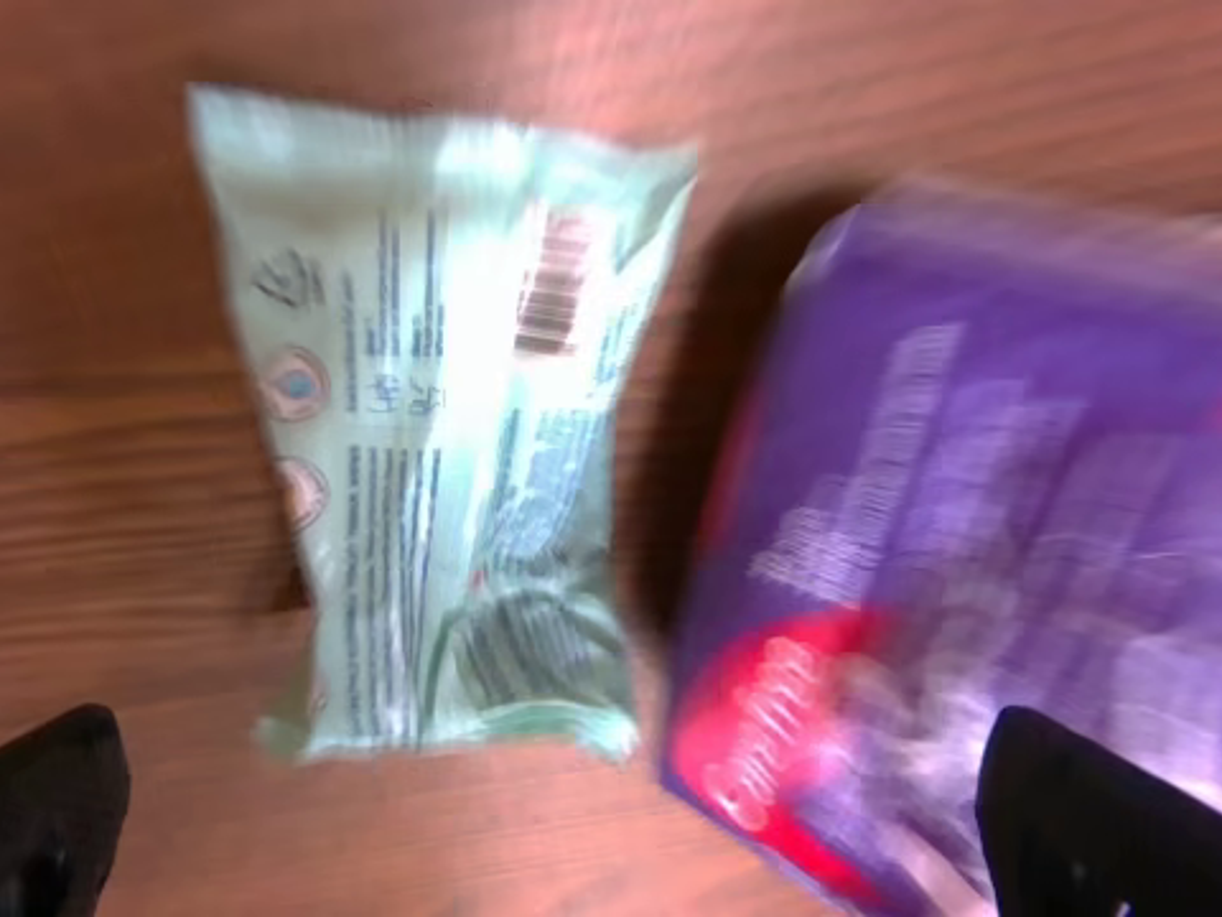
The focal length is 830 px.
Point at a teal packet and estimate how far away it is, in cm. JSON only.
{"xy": [451, 243], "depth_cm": 13.9}
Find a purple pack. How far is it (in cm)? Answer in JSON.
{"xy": [1029, 505], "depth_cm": 11.4}
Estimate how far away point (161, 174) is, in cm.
15.0
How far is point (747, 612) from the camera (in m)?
0.147
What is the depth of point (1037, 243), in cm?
12.0
